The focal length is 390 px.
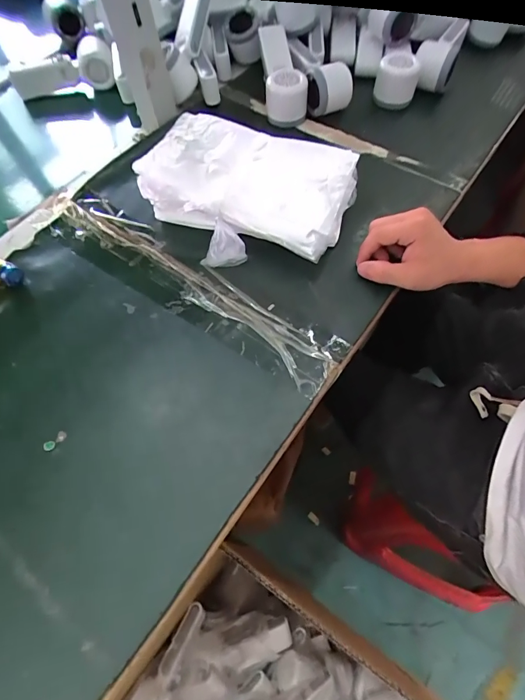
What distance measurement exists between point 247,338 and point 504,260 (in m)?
0.286

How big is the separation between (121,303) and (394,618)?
94.1cm

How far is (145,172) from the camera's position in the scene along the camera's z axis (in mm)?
436

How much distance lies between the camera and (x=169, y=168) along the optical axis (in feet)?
1.474

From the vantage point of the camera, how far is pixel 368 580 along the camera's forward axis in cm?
94.2

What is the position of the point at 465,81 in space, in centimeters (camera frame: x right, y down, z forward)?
(31.9, -42.1, 61.9)

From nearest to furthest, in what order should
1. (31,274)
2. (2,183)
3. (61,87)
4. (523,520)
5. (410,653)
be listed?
(523,520) < (31,274) < (61,87) < (410,653) < (2,183)

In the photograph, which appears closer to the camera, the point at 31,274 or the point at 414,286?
the point at 414,286

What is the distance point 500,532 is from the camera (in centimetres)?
45.3

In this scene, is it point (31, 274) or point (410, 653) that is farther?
point (410, 653)

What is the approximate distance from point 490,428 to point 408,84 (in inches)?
19.57

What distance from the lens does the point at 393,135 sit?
0.578m

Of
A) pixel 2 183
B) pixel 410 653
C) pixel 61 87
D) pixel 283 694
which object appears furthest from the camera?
pixel 2 183

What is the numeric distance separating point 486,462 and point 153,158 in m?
0.545

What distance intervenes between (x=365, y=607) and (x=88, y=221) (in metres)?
0.984

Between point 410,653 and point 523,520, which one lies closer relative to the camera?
point 523,520

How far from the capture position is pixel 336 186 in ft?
1.474

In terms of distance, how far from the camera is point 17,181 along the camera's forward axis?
1.119 metres

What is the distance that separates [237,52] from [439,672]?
1.274m

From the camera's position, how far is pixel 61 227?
0.499 meters

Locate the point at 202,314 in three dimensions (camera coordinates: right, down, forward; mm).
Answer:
(-66, -40, 437)

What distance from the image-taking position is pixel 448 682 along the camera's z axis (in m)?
0.857

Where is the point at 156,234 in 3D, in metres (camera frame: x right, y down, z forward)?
(-0.131, -0.142, 0.486)
